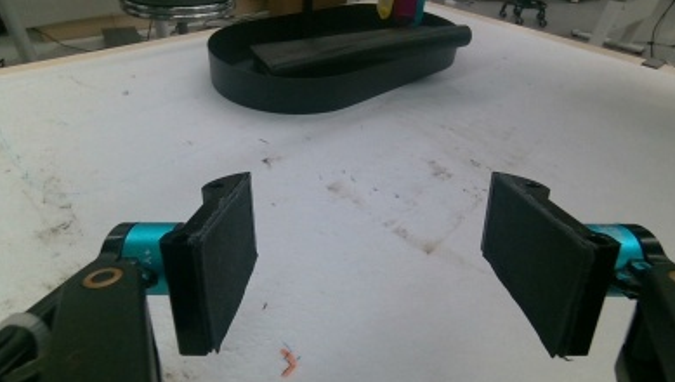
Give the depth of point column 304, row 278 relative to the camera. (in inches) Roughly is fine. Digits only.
7
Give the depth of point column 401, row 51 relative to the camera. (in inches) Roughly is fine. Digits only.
13
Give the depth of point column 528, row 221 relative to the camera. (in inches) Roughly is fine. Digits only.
3
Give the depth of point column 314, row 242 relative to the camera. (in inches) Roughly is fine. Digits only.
8
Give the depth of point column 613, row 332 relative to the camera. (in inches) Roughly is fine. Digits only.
7
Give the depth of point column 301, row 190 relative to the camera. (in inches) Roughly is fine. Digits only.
9
